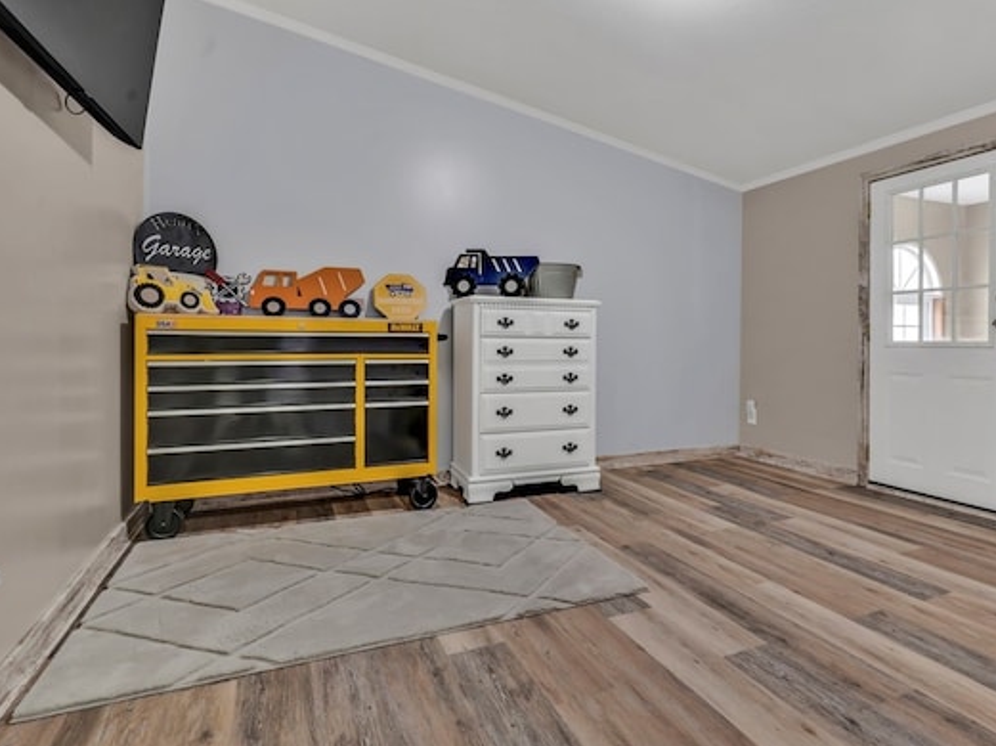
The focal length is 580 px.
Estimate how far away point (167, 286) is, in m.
2.38
